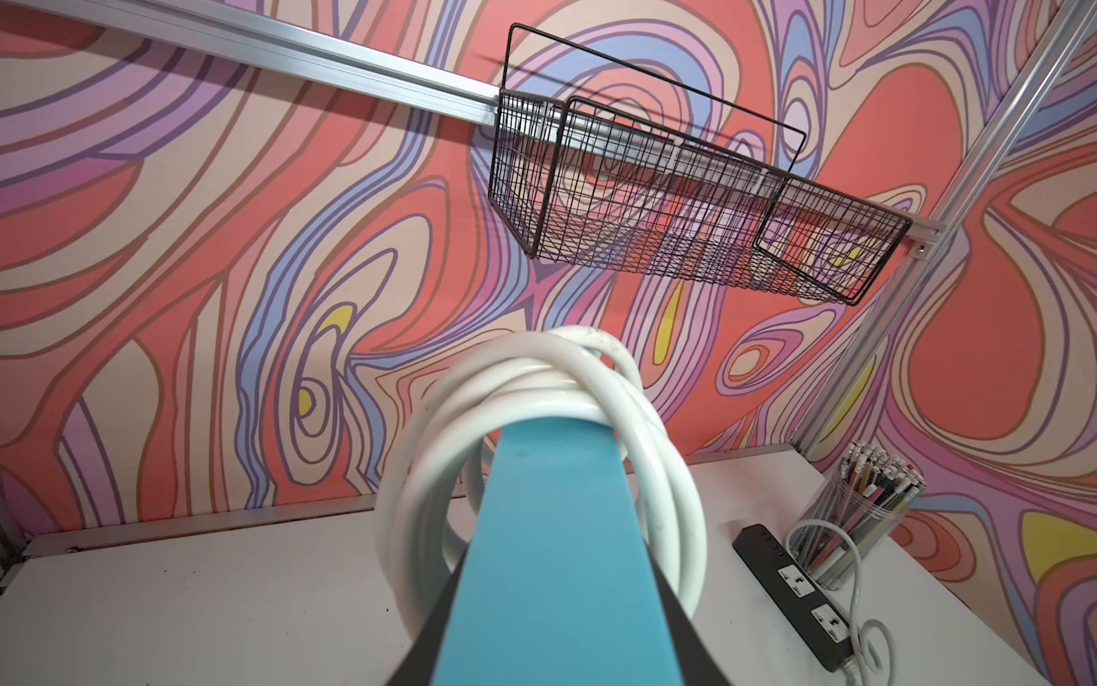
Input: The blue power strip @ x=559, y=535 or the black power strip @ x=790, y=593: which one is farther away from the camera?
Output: black power strip
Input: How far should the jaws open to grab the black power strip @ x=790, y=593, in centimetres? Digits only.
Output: 5.9
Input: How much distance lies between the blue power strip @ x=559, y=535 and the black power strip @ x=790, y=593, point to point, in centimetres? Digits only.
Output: 58.9
